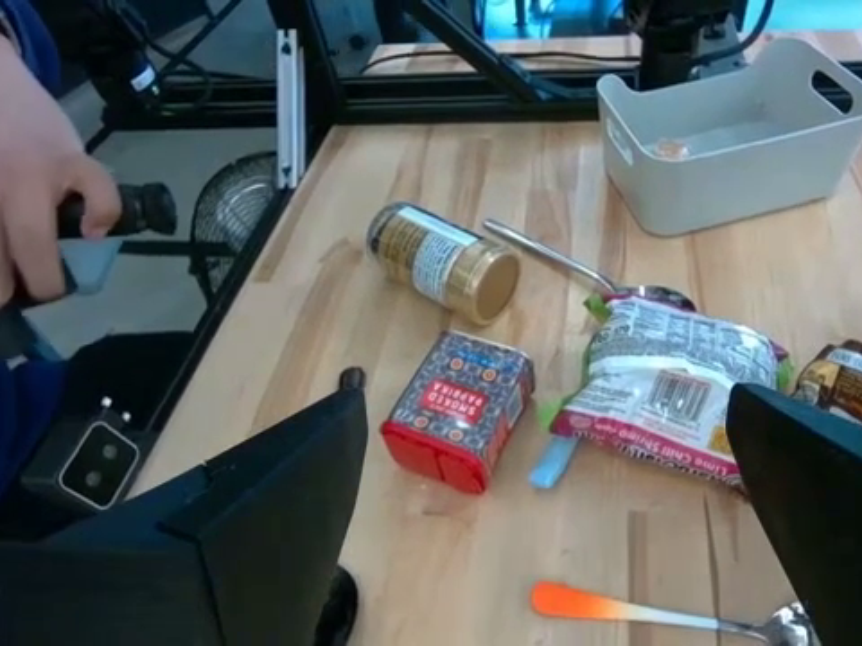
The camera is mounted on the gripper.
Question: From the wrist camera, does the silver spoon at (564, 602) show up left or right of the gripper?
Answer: right

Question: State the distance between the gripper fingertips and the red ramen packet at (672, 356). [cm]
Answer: roughly 23.8 centimeters

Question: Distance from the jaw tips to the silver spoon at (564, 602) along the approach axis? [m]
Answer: roughly 0.139 meters

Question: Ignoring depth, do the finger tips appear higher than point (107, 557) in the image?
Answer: yes

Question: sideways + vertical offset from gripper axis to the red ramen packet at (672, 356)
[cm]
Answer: right 8.3 centimeters; down 8.1 centimeters

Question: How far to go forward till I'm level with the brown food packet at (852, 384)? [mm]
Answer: roughly 214 millimeters

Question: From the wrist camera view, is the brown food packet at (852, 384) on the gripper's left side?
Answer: no

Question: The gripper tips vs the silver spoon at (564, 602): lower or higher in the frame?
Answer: higher

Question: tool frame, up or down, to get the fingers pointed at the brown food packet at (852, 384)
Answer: down

